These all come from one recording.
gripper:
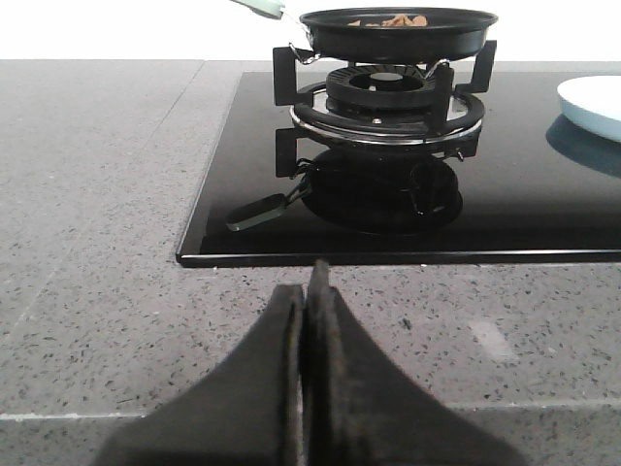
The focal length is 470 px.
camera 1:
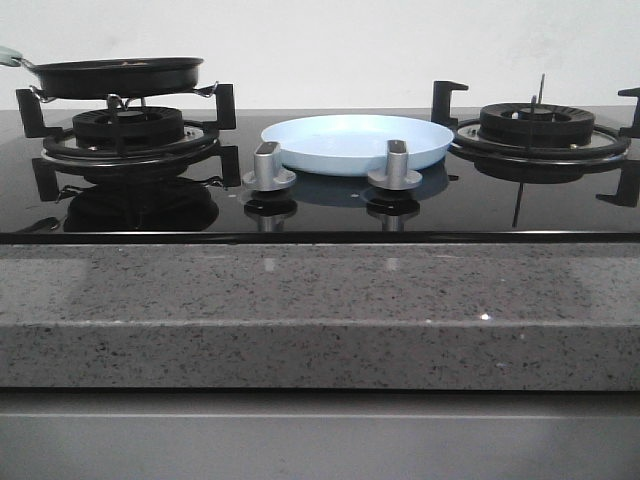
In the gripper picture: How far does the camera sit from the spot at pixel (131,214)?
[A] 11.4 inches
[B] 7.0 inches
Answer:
A
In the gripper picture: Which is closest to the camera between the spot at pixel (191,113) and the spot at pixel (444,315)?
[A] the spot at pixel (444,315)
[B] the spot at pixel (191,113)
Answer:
A
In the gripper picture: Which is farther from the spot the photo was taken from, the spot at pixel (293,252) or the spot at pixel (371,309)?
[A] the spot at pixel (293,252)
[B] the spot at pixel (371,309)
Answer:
A
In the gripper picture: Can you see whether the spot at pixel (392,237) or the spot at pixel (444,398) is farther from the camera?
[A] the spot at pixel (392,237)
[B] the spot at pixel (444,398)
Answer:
A
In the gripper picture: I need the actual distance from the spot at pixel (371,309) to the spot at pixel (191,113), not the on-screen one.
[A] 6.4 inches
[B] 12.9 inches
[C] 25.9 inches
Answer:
B
